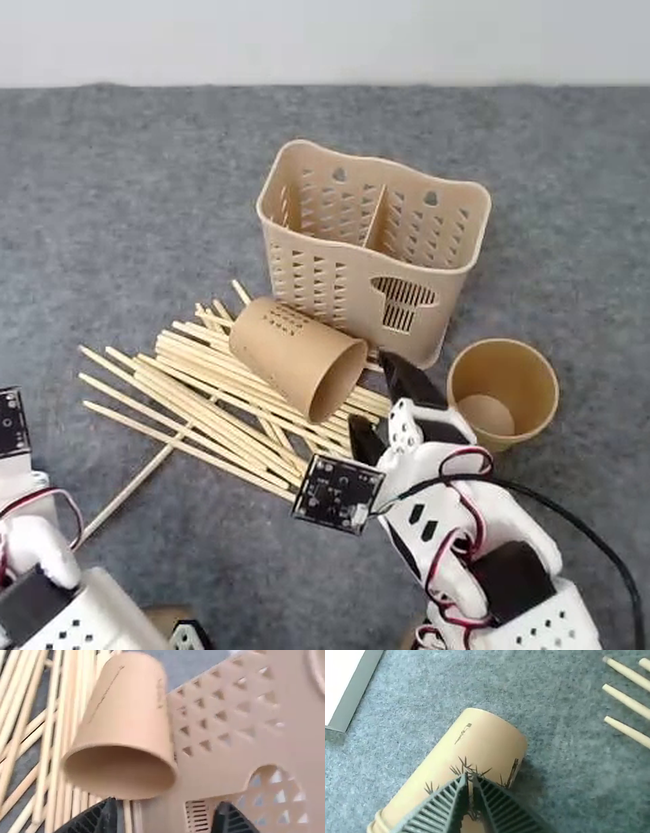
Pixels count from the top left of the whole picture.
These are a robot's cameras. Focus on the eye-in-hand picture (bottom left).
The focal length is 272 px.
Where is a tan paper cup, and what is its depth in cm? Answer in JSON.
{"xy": [123, 727], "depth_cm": 15.1}
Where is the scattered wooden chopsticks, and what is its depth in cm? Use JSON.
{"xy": [28, 715], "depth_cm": 18.7}
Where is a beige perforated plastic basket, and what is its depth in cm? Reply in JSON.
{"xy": [252, 740], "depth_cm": 16.1}
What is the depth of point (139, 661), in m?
0.195
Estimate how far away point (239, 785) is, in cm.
16.5
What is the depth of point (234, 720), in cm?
17.2
